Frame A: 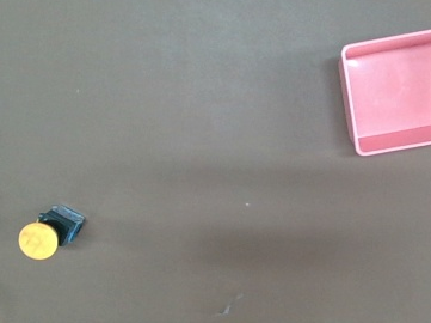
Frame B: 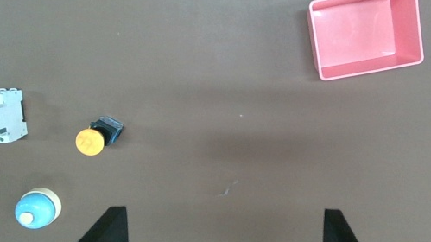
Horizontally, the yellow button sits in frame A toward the left.
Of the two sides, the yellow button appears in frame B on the left.
